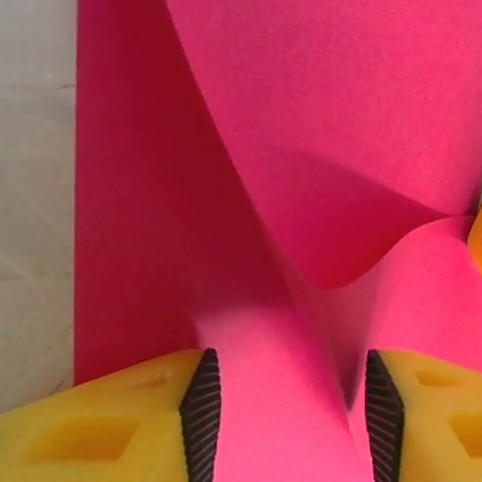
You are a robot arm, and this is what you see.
Input: How far to the left or right of where the gripper is pointing is the sheet located at <324, 31>?
Output: right by 5 millimeters
Input: wrist camera: gripper needs up or down to point at the sheet located at <324, 31>?
Output: up
Input: Camera distance of the sheet located at <324, 31>?
Output: 88 millimeters
